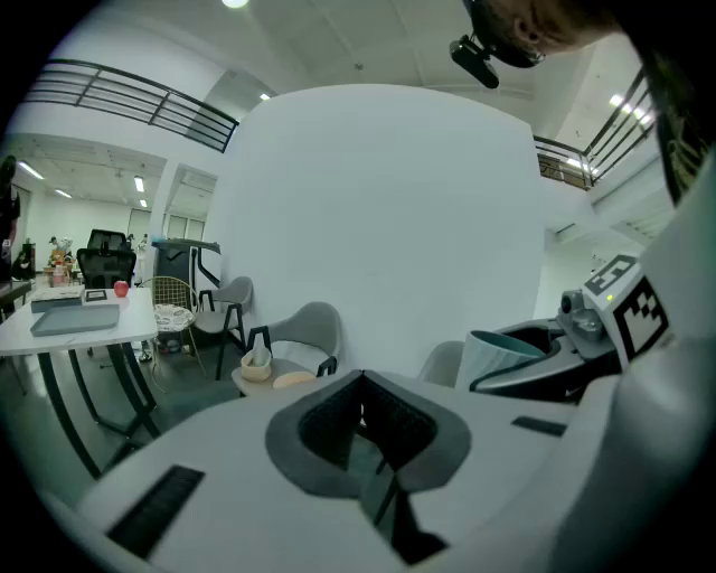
please estimate depth for the spot at pixel (379, 213) -> about 2.7 ft
How far does the camera sit from the spot at pixel (284, 296)? -> about 3.7 ft
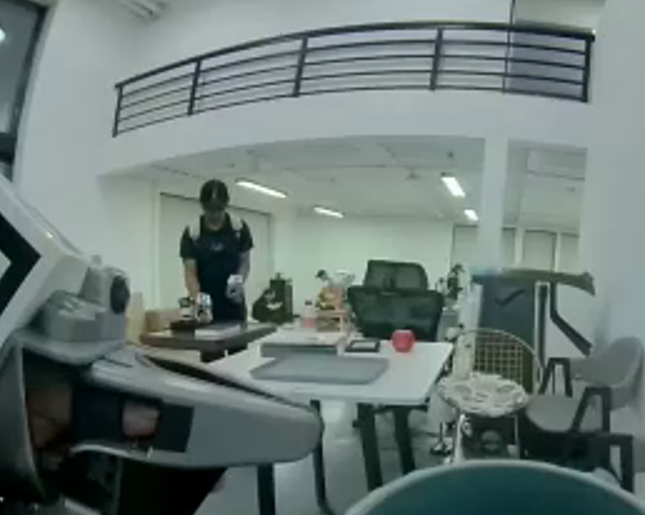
please estimate depth for the spot at pixel (511, 146) -> about 11.0 ft
How far does the camera sit from the spot at pixel (528, 78)? -> about 11.1 ft
